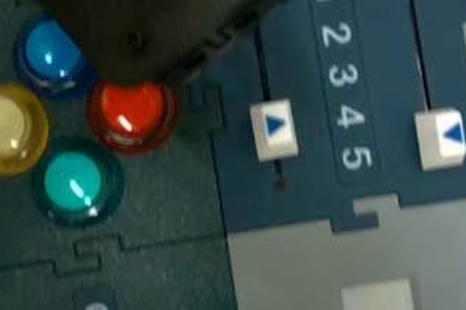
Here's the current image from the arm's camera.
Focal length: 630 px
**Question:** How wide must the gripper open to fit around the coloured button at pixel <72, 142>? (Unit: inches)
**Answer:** 1.2 inches

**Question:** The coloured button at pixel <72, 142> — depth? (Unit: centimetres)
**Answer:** 22.1 centimetres

